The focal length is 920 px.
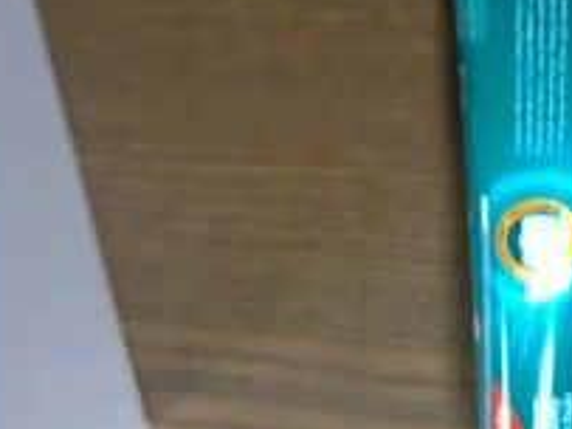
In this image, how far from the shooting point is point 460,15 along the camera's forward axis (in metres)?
0.151

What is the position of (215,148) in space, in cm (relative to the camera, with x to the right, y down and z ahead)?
(-1.3, -1.3, 18.9)

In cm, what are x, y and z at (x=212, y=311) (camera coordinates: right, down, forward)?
(-1.4, 2.1, 20.6)

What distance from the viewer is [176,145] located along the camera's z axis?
0.191 meters

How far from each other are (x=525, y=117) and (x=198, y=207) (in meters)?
0.074

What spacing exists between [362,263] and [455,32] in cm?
5.3

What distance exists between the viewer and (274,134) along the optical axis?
0.184 meters

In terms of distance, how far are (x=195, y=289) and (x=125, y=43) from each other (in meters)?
0.054

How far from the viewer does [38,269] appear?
18.4cm

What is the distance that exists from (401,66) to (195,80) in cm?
4.1

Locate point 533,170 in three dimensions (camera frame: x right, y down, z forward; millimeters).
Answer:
(43, -7, 152)

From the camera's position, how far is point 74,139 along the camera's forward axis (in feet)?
0.646

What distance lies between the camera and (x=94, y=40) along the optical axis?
18.6cm

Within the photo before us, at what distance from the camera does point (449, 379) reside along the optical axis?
19.6cm

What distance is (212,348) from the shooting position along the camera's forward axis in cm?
21.0

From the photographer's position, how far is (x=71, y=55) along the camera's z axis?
0.621ft
